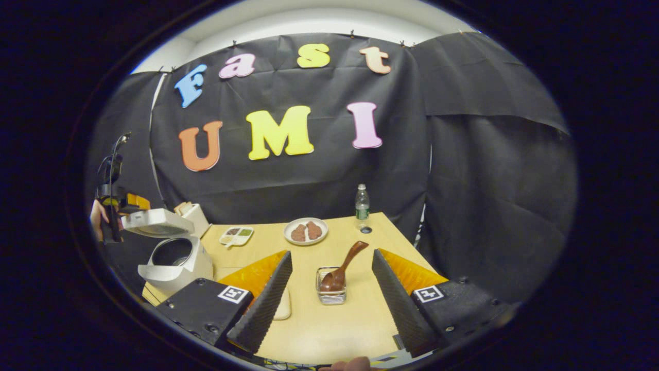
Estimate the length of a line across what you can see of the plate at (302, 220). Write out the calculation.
Real size ≈ 19.7 cm
Opposite edges: (283, 231), (328, 231)
Apparent size = 328 − 283 = 45 px
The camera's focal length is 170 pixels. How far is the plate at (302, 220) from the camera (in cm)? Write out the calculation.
Distance = focal length × real size ÷ apparent size = 170 × 19.7 ÷ 45 = 74.4 cm
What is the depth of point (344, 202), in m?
0.93
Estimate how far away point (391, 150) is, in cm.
91.0
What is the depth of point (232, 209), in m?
0.82
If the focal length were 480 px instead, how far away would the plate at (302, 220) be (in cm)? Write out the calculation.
Distance = focal length × real size ÷ apparent size = 480 × 19.7 ÷ 45 = 210.1 cm
